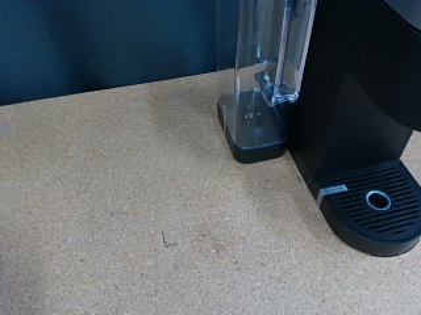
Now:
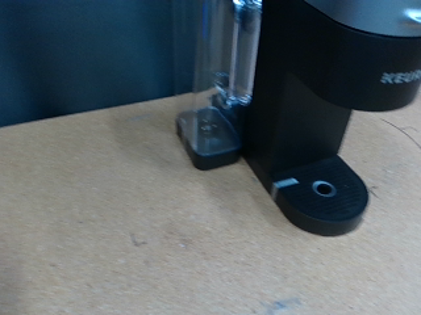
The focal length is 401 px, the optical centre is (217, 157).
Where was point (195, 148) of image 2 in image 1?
[235, 141]
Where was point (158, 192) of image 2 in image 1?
[193, 186]
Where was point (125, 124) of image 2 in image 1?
[165, 102]
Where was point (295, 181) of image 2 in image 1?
[345, 189]
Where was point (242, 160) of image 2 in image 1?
[287, 154]
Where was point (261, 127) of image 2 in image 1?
[311, 126]
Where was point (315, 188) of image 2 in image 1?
[367, 199]
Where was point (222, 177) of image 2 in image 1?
[264, 174]
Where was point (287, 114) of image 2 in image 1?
[343, 119]
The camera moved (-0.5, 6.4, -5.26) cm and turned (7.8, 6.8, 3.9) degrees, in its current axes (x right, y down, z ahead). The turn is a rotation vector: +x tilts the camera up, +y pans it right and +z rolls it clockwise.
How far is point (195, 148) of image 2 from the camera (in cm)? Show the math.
Same point in image 1: (235, 141)
Lens distortion: small
With the camera's turn undone = (235, 141) rotated by (-7.8, -6.8, -3.9) degrees = (188, 196)
Disparity in y = 196 − 148 = 48 px
Pixels from centre = 196 − 157 = 39 px
Depth = (focal length × move down − pixels from centre × move ahead) / disparity = (401 × 6.4 − 39 × (-5.26)) / 48 = (2566.4 − (-205.14)) / 48 = 2771.54 / 48 = 57.7 cm
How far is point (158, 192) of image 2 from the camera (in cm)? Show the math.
Same point in image 1: (193, 186)
Lens distortion: small
With the camera's turn undone = (193, 186) rotated by (-7.8, -6.8, -3.9) degrees = (148, 246)
Disparity in y = 246 − 192 = 54 px
Pixels from centre = 246 − 157 = 89 px
Depth = (focal length × move down − pixels from centre × move ahead) / disparity = (401 × 6.4 − 89 × (-5.26)) / 54 = (2566.4 − (-468.14)) / 54 = 3034.54 / 54 = 56.2 cm
